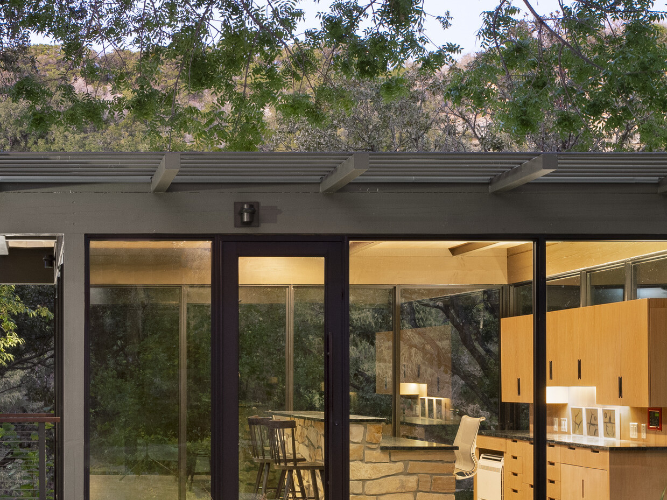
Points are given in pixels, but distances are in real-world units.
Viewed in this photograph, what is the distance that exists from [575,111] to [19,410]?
11186 millimetres

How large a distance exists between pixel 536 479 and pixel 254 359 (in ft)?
6.30

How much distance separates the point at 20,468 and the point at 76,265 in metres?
4.79

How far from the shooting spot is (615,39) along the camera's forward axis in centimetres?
1018

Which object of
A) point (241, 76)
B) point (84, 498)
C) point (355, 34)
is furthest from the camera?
point (241, 76)

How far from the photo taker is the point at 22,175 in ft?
23.9

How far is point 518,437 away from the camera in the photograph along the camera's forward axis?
8.20 meters

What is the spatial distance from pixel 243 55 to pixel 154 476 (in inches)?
133

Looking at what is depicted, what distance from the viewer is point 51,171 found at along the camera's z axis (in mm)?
7255

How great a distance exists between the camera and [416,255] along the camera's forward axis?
321 inches

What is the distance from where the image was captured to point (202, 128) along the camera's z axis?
1166cm

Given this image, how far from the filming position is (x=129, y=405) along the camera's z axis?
7771 mm

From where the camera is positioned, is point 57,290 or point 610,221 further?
point 57,290

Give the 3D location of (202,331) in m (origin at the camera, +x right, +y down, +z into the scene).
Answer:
(-0.80, 0.50, 7.87)

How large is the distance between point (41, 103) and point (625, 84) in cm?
527

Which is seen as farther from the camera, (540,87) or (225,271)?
(540,87)

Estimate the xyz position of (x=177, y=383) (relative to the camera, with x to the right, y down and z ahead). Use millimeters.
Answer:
(-947, 809, 7837)

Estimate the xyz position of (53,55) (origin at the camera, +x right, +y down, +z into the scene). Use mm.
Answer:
(-3055, -2118, 14083)

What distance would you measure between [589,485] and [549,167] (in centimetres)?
224

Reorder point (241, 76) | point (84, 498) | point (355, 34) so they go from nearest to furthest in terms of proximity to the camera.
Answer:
1. point (84, 498)
2. point (355, 34)
3. point (241, 76)

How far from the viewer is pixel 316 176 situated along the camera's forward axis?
7.73 metres

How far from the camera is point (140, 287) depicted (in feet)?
25.7

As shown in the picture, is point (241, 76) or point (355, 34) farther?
point (241, 76)
